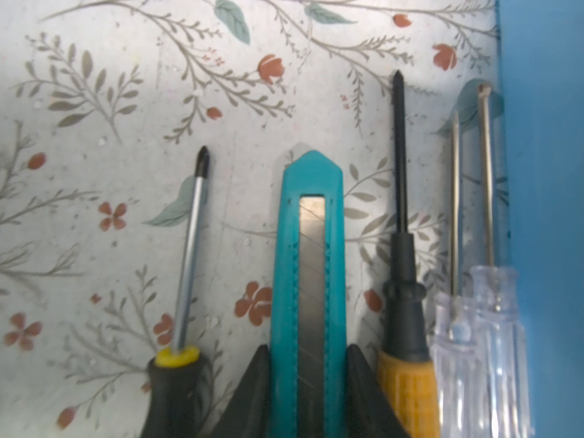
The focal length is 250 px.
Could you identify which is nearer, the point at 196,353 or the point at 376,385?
the point at 376,385

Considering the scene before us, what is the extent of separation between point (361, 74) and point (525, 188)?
7.8cm

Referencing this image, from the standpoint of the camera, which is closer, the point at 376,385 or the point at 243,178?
the point at 376,385

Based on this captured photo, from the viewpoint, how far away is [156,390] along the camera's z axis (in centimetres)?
8.7

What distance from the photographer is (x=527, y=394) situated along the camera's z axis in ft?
0.28

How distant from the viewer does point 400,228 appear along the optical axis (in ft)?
0.32

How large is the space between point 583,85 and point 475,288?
0.07m

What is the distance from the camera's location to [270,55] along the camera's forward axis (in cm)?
10.8

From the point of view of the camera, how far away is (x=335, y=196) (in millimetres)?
94

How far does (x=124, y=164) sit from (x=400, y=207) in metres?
0.12

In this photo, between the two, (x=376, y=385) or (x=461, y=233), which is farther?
(x=461, y=233)

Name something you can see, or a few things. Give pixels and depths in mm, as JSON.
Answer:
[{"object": "teal utility knife", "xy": [312, 246], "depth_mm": 92}]

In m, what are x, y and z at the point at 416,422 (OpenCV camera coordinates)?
(0.042, 0.063, 0.079)

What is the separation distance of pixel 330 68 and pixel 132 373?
0.472 feet

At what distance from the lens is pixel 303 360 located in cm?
8.6

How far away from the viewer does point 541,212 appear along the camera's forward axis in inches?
3.16

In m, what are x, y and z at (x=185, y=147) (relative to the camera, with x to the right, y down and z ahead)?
(-0.045, -0.028, 0.107)

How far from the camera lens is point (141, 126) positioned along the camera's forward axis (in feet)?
0.36
